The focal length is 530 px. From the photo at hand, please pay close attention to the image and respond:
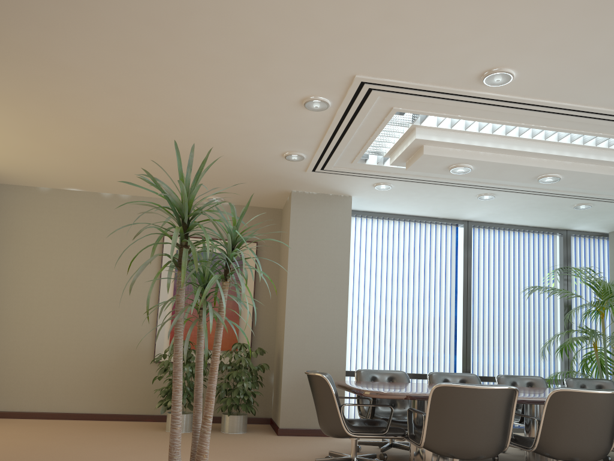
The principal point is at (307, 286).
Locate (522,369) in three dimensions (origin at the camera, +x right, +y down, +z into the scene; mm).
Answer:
(3190, 1222, 7826)

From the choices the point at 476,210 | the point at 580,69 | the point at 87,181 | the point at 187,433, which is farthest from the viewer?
the point at 476,210

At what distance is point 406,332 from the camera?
762 cm

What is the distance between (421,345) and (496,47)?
483cm

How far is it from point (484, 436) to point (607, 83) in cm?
268

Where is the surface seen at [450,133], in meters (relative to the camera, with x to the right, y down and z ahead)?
(1.28, -1.37, 4.75)

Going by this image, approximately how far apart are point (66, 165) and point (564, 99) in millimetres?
5223

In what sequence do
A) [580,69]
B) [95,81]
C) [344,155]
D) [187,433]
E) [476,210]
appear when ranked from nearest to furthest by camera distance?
[580,69], [95,81], [344,155], [187,433], [476,210]

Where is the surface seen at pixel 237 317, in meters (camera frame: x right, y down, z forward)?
(-0.96, 0.42, 7.32)

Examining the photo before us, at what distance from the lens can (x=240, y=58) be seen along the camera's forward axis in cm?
370

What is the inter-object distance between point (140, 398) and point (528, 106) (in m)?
5.69

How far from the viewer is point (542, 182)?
5.36 meters

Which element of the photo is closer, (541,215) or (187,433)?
(187,433)

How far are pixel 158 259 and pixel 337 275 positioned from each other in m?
2.50

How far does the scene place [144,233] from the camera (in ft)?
23.9

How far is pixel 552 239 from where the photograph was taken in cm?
819

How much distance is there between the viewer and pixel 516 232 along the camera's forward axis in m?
8.05

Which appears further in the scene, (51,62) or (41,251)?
(41,251)

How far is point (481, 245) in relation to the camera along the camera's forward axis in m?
7.92

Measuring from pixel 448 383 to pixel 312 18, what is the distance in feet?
8.35

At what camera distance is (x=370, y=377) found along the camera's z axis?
230 inches

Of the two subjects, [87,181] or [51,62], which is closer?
[51,62]

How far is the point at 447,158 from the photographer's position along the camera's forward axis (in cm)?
489
